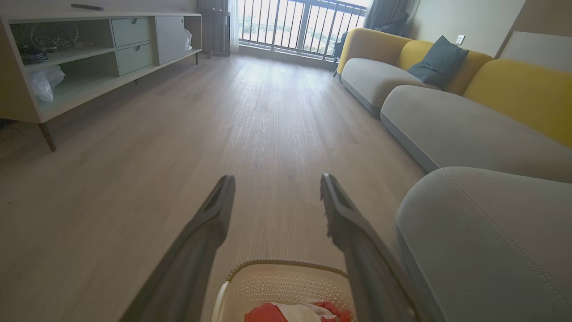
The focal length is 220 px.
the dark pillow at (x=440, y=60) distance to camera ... 1.681 m
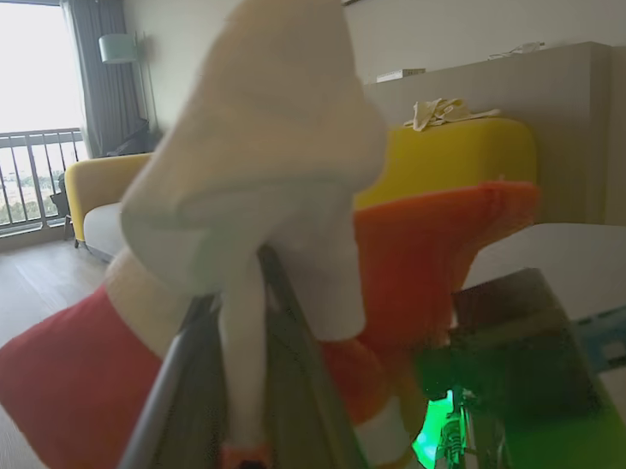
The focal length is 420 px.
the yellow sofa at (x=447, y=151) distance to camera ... 1.384 m
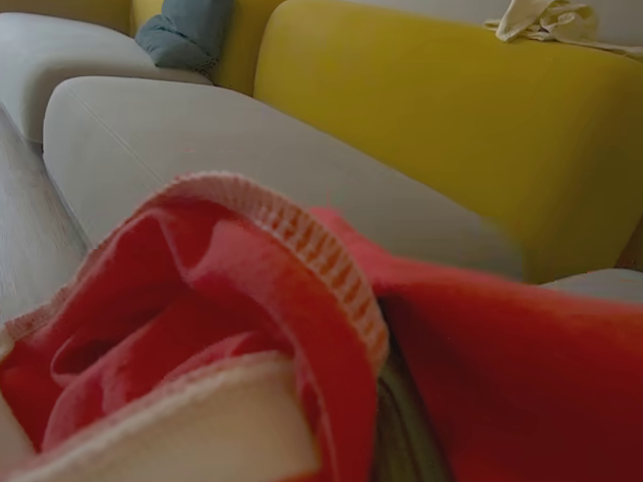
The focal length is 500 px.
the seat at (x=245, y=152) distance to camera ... 0.871 m
